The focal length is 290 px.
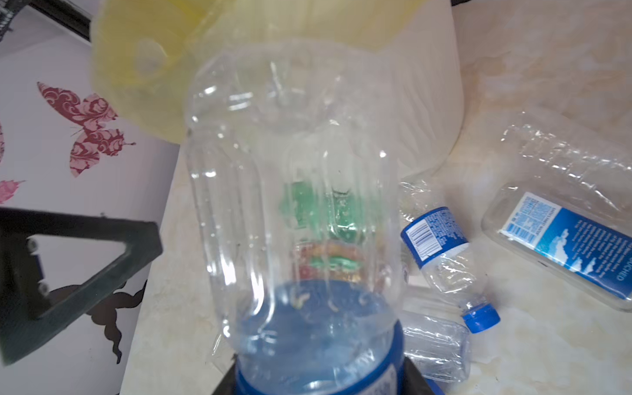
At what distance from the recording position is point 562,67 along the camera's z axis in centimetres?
31.1

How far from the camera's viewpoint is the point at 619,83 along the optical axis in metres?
0.280

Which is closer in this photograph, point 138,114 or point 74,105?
point 138,114

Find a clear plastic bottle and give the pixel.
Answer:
[292,175]

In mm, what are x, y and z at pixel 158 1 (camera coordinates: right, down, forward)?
(-151, -177, 291)

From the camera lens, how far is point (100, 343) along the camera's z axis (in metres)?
0.661

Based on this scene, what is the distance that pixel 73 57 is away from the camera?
628 millimetres

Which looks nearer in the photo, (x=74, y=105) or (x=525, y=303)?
(x=525, y=303)

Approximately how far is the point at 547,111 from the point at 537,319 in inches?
7.92

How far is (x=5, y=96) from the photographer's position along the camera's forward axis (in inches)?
21.54

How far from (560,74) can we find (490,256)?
7.76 inches

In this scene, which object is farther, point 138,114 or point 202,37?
point 138,114

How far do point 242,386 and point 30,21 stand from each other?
0.809 m

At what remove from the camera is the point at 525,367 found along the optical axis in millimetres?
263

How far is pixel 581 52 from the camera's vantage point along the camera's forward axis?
0.999ft

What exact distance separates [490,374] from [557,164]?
20.6 cm

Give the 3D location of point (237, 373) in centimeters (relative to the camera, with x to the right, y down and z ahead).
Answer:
(-1.9, 4.1, 7.2)

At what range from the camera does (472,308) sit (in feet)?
0.895
